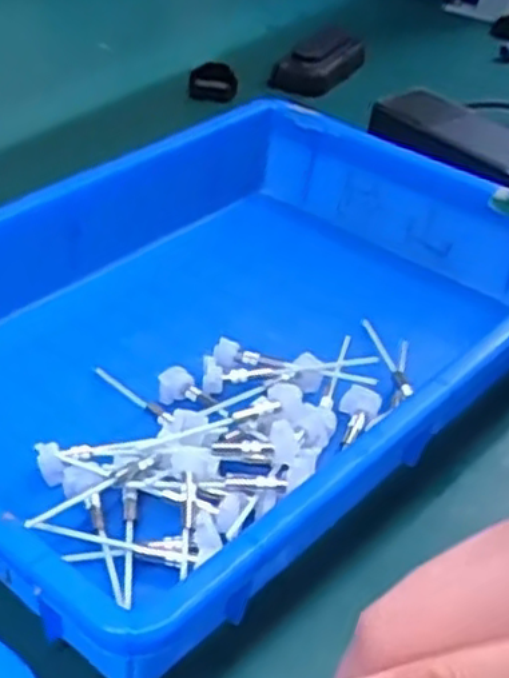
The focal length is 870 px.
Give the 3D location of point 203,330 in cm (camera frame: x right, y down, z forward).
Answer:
(-2.8, -0.4, 47.4)

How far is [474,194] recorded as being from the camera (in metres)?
0.52

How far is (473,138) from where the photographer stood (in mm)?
591

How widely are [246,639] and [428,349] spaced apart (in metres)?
0.22

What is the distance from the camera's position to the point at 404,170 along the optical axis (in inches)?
21.29

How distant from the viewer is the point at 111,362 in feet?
1.47

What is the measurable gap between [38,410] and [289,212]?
24.6 centimetres

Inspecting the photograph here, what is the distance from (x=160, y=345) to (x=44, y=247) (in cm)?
8.3

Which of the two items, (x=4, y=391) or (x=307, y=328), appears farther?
(x=307, y=328)

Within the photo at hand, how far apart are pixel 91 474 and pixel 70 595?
0.10 m

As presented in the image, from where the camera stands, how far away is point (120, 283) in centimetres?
49.8

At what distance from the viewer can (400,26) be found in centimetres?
100.7

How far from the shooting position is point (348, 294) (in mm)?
524

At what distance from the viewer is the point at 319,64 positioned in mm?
765

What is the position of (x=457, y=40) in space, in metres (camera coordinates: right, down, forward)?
(0.206, -0.304, 0.981)

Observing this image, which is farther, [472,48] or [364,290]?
[472,48]

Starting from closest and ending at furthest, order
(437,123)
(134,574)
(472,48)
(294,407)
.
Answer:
1. (134,574)
2. (294,407)
3. (437,123)
4. (472,48)

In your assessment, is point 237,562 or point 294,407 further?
point 294,407

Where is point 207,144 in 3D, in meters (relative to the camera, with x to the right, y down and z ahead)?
(-0.030, -0.115, 0.542)

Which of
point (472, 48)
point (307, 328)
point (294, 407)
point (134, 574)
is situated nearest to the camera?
point (134, 574)

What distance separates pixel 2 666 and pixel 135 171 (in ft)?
1.02

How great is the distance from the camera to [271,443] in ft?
1.20

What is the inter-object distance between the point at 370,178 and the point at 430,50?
0.46 m
